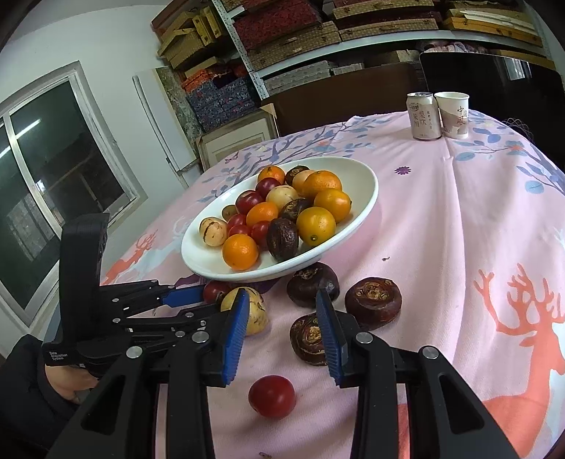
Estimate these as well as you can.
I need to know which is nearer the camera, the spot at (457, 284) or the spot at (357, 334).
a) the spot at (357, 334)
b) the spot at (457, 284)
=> a) the spot at (357, 334)
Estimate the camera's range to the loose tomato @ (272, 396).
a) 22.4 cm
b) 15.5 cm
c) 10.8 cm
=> c) 10.8 cm
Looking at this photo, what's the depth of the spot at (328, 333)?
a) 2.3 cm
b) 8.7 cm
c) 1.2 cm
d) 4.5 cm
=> b) 8.7 cm
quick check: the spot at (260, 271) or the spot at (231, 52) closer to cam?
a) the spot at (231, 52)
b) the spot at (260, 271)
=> b) the spot at (260, 271)
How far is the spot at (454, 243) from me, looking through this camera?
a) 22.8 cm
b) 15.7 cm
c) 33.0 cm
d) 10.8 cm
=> b) 15.7 cm
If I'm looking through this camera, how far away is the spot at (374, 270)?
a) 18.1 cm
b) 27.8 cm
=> a) 18.1 cm
